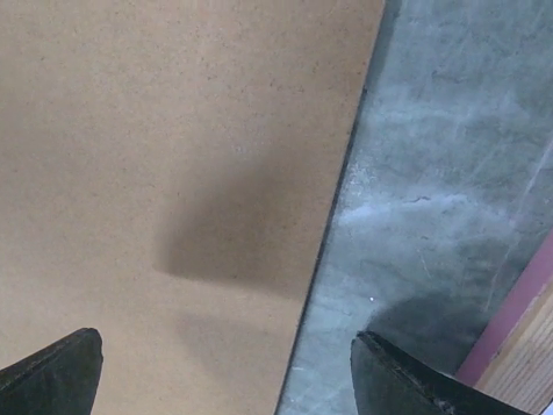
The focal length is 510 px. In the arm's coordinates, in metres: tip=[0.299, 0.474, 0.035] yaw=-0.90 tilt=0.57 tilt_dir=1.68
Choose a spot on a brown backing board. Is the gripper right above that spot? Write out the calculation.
Brown backing board: pixel (50, 165)
Where the gripper would land: (253, 309)
Error right in the picture ~ -0.075 m
Error up in the picture ~ 0.036 m
Picture right, in the arm's axes = (cos(yaw), sin(yaw)) = (cos(-0.90), sin(-0.90)) = (0.622, -0.783)
Picture up, in the arm's axes = (-sin(yaw), cos(yaw)) = (0.783, 0.622)
Move = error right * picture right + error up * picture up = -0.075 * (0.622, -0.783) + 0.036 * (0.783, 0.622) = (-0.018, 0.081) m
Goal = tip + move = (0.299, 0.474) + (-0.018, 0.081) = (0.281, 0.555) m
Distance to move = sqrt((-0.018)**2 + 0.081**2) = 0.083 m
Lined up (within 0.02 m)? 0.083 >= 0.02, so no
